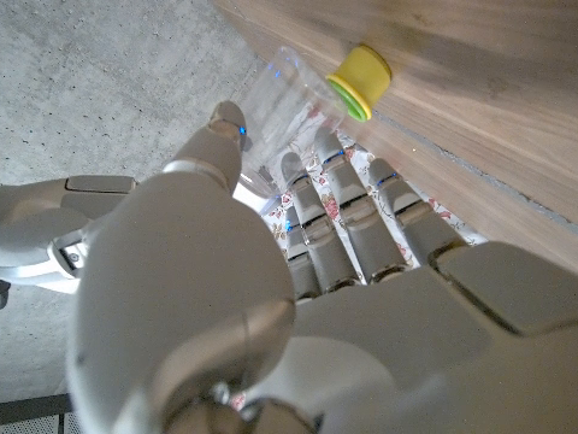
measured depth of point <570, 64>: 111 millimetres.
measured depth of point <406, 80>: 225 millimetres.
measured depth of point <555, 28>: 105 millimetres.
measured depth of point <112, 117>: 691 millimetres.
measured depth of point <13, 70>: 559 millimetres.
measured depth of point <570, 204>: 191 millimetres.
